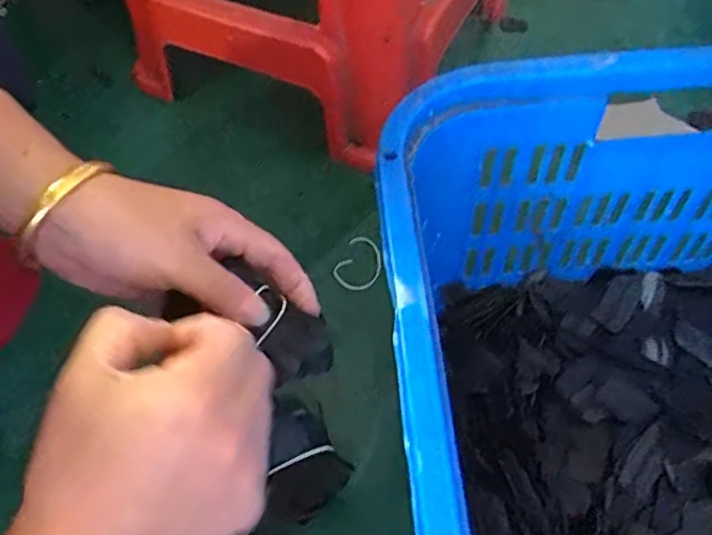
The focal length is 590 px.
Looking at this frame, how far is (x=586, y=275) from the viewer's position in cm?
53.5

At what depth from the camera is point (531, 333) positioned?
49.4 cm

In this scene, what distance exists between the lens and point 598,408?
0.447 m

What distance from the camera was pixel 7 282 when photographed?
0.440 m

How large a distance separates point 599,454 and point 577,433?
0.068 feet

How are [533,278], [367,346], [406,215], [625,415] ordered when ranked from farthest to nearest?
1. [367,346]
2. [533,278]
3. [625,415]
4. [406,215]

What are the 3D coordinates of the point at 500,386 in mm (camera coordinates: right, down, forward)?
(114, 94, 469)

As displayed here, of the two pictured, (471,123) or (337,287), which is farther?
(337,287)

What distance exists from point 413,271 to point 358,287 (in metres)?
0.305

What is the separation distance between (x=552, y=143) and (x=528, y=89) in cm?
5.4

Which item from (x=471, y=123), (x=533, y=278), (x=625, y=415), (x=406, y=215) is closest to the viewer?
(x=406, y=215)

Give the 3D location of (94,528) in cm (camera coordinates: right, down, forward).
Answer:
(-9.3, 9.3, 21.2)

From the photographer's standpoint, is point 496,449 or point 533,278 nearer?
point 496,449

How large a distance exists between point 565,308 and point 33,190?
0.409 metres

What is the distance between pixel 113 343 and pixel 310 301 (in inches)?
4.82

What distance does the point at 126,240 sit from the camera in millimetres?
276

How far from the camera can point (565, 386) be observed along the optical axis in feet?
1.509

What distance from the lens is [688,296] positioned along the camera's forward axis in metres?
0.509

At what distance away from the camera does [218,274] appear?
1.004ft

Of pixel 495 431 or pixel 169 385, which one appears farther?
pixel 495 431

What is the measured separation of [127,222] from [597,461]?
358 millimetres

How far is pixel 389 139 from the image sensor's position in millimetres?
345

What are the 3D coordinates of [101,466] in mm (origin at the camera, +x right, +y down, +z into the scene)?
(-93, 73, 218)
